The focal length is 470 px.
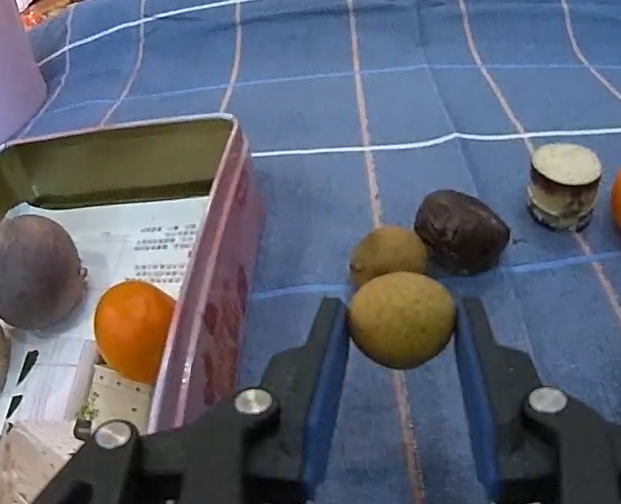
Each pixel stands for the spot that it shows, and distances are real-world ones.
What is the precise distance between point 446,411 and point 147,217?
16.2cm

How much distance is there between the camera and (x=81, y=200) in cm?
23.8

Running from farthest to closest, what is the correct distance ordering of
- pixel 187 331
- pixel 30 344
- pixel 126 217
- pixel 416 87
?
pixel 416 87, pixel 126 217, pixel 30 344, pixel 187 331

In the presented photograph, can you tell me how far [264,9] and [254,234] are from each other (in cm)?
22.4

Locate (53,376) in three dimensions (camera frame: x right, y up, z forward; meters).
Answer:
(-0.106, -0.052, 0.167)

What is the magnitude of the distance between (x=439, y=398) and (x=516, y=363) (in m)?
0.062

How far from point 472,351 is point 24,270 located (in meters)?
0.159

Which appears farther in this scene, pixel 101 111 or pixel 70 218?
pixel 101 111

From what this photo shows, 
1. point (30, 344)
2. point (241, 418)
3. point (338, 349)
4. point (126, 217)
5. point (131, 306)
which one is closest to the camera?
point (241, 418)

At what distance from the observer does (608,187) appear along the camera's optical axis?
0.646 ft

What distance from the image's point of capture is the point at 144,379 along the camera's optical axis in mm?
152

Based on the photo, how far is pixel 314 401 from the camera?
0.085m

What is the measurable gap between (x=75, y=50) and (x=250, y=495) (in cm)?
42.4

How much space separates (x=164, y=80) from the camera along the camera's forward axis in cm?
32.8

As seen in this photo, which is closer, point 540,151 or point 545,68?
point 540,151

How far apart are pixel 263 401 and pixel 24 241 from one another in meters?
0.133

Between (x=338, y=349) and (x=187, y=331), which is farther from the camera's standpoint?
(x=187, y=331)

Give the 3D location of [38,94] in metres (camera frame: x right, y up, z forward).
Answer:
(-0.245, 0.125, 0.345)

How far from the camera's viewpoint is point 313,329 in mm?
108

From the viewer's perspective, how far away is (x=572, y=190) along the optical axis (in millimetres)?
167

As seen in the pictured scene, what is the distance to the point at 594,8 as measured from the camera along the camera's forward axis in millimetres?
293

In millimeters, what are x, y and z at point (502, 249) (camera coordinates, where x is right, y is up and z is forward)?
(73, 0, 170)

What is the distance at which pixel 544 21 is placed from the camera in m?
0.303
